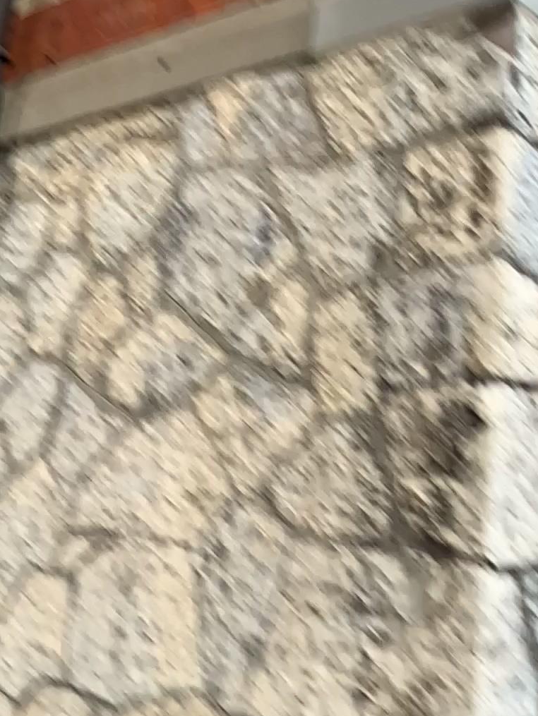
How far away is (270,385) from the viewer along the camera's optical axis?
266cm

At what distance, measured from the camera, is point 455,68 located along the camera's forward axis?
255cm

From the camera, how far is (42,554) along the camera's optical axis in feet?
10.3

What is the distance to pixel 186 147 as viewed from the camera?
118 inches

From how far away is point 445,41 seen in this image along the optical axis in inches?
101

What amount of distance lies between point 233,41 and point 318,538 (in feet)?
4.51

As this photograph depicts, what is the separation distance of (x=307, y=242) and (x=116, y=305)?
0.72 m

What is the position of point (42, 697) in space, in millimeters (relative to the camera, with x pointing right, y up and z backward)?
(-565, -847, -2983)

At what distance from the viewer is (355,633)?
233 cm

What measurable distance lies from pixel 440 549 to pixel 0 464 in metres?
1.56

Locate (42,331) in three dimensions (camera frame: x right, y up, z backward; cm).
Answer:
(-66, 8, -337)

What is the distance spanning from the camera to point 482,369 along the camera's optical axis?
2.26m

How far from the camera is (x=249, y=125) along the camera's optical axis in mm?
2887

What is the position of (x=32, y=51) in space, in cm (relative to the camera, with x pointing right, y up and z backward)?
(-82, 106, -386)

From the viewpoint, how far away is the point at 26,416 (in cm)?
332

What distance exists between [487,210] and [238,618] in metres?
1.05
